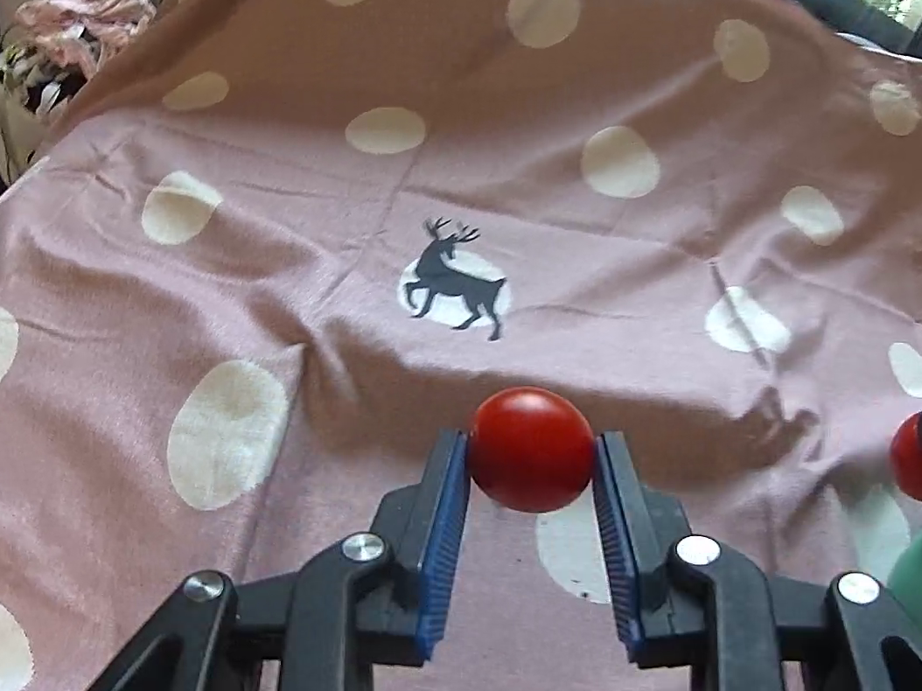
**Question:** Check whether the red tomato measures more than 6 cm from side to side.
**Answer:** no

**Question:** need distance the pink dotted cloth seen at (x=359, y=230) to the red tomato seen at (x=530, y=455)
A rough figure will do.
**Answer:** ~27 cm

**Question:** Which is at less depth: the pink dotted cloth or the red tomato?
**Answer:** the red tomato

